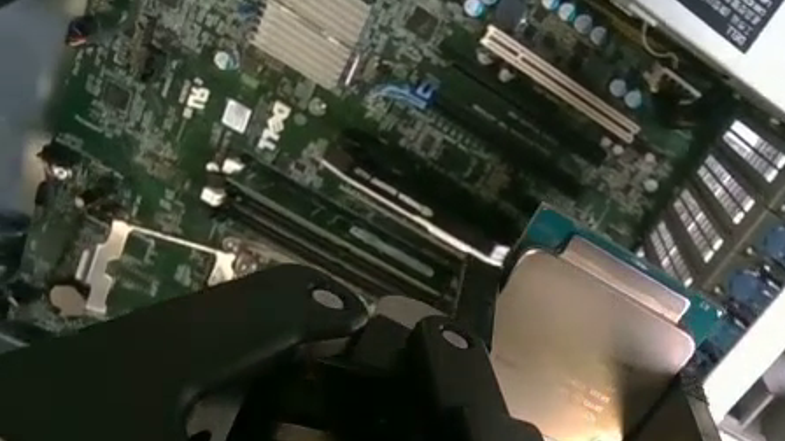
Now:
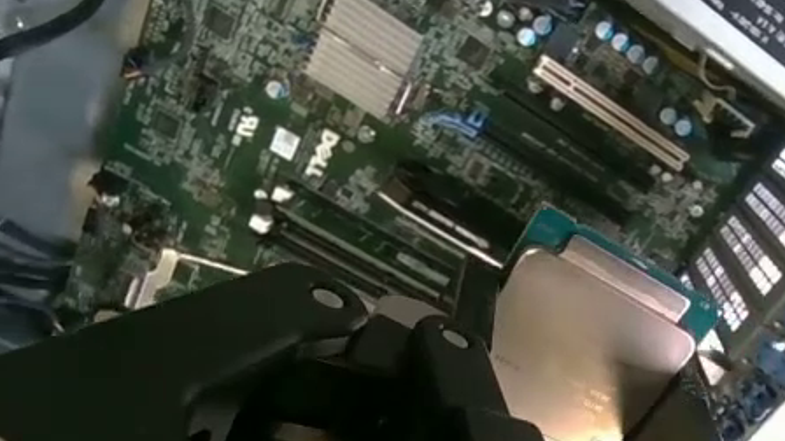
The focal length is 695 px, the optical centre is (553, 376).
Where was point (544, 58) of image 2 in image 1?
[490, 28]
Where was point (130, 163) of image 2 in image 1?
[81, 135]
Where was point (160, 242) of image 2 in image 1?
[113, 215]
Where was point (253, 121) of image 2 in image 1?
[203, 93]
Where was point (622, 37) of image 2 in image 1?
[569, 7]
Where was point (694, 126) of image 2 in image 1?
[644, 98]
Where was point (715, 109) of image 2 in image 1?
[662, 79]
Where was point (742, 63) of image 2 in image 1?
[663, 19]
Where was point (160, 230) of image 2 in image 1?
[113, 204]
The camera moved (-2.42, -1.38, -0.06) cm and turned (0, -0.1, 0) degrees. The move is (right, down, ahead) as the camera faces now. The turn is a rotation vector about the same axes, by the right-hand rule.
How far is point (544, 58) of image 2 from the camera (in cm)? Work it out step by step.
Same point in image 1: (490, 28)
Lens distortion: small
Corrected for the turn = (490, 28) rotated by (0, 0.1, 0) degrees = (491, 28)
Shift in x = 491 - 544 = -53 px
Pixels from centre = 491 - 553 = -62 px
Depth = (focal length * move right - pixels from centre * move ahead) / shift = (695 * (-2.42) - (-62) * (-0.06)) / (-53) = (-1681.9 - 3.72) / (-53) = -1685.62 / (-53) = 31.8 cm
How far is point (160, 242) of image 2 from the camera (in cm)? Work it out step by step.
Same point in image 1: (113, 215)
Lens distortion: small
Corrected for the turn = (113, 215) rotated by (0, 0.1, 0) degrees = (115, 215)
Shift in x = 115 - 160 = -45 px
Pixels from centre = 115 - 553 = -438 px
Depth = (focal length * move right - pixels from centre * move ahead) / shift = (695 * (-2.42) - (-438) * (-0.06)) / (-45) = (-1681.9 - 26.28) / (-45) = -1708.18 / (-45) = 38.0 cm
